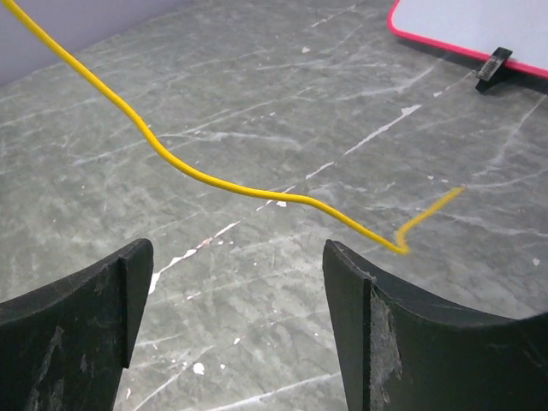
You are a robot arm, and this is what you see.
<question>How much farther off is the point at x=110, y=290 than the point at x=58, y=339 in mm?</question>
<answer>Roughly 28 mm</answer>
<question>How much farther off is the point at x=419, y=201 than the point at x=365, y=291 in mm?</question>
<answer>Roughly 198 mm</answer>
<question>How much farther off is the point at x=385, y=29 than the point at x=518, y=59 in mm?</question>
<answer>Roughly 134 mm</answer>
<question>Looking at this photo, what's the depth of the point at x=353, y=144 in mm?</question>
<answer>Roughly 347 mm</answer>
